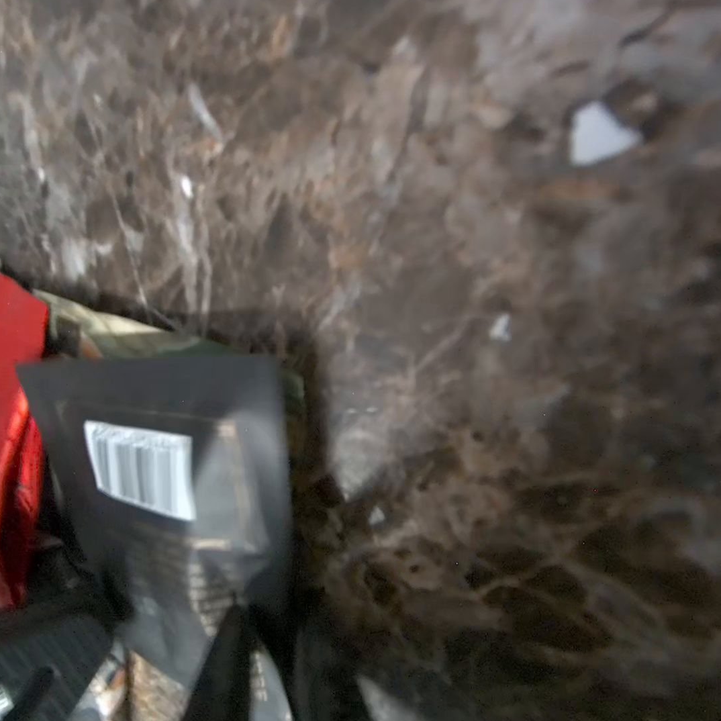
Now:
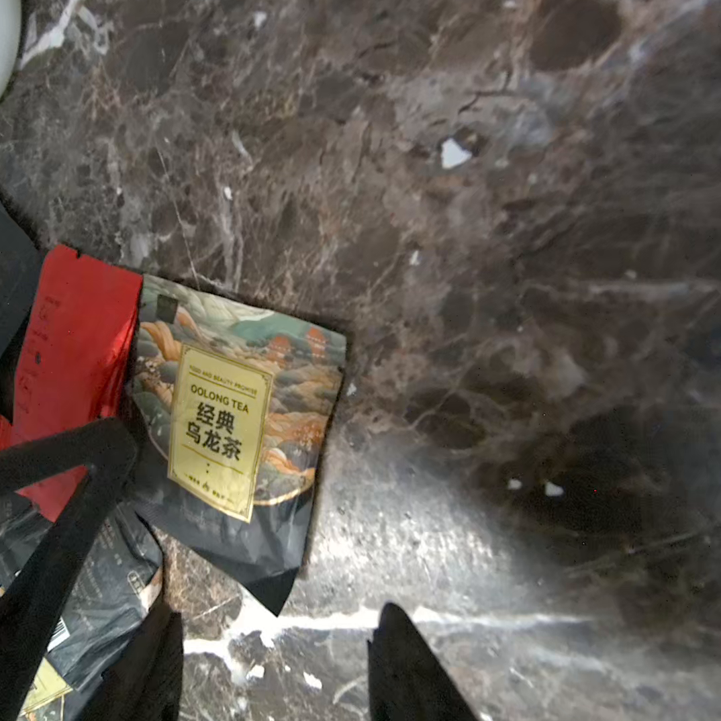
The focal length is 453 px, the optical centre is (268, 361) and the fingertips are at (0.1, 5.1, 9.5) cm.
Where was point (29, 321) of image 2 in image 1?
out of view
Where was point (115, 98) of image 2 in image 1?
[26, 31]
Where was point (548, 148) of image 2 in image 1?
out of view
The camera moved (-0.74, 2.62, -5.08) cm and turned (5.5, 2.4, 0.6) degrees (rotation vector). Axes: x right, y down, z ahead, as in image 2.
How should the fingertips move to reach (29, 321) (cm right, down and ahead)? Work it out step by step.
Match in image 1: out of view, so can't triangulate
Depth by eye ~ 18.4 cm
Right of the camera = (x - centre x) * depth / focal length = (29 - 268) * 18.4 / 453 = -9.7 cm
Down from the camera = (y - centre y) * depth / focal length = (321 - 361) * 18.4 / 453 = -1.6 cm
Offset = (right, down, depth) - fingertips = (-9.7, -1.6, 18.4) - (0.1, 5.1, 9.5) = (-9.8, -6.7, 8.9) cm
Between the fingers? no
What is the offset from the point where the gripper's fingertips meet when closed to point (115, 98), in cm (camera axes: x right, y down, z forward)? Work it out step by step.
Match in image 1: (26, 31)
Lens distortion: small
With the camera's turn undone = (26, 31) rotated by (-5.5, -2.4, -0.6) degrees = (14, 89)
Parallax in x = 14 - 115 = -101 px
Pixels from centre = 14 - 268 = -254 px
Depth = (focal length * move right - pixels from centre * move ahead) / parallax = (453 * (-0.74) - (-254) * (-5.08)) / (-101) = (-335.22 - 1290.32) / (-101) = -1625.54 / (-101) = 16.1 cm
Right of the camera ~ -5.4 cm
Down from the camera ~ -8.8 cm
Offset = (right, down, depth) - fingertips = (-5.4, -8.8, 16.1) - (0.1, 5.1, 9.5) = (-5.5, -13.9, 6.6) cm
Between the fingers? no
